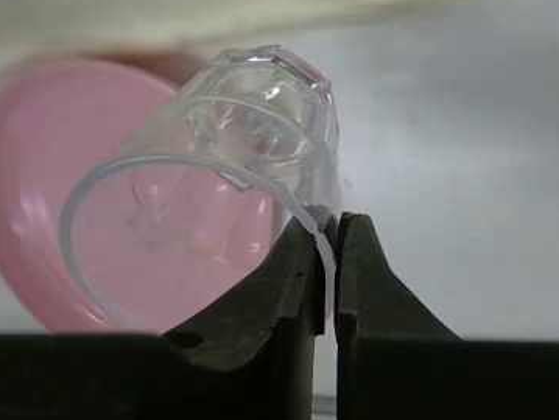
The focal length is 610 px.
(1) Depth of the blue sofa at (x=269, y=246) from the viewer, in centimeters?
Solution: This photo doesn't show any blue sofa.
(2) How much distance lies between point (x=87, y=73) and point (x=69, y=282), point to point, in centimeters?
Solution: My estimate is 14.1 centimeters.
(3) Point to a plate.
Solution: (x=10, y=170)
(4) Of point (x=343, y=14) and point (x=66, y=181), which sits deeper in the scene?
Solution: Point (x=66, y=181), by depth.
